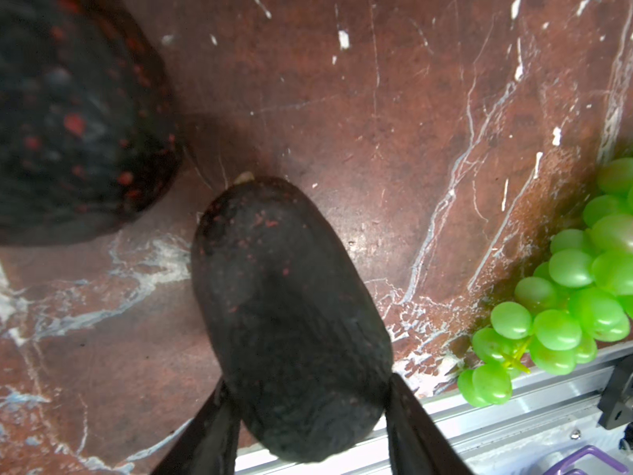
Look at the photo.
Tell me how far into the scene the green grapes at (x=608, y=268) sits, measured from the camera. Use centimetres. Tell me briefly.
Close to 12.0 centimetres.
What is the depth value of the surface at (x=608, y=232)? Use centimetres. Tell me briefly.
Depth: 12.7 centimetres.
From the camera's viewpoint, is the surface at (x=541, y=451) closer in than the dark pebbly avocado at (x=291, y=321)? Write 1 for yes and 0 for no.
0
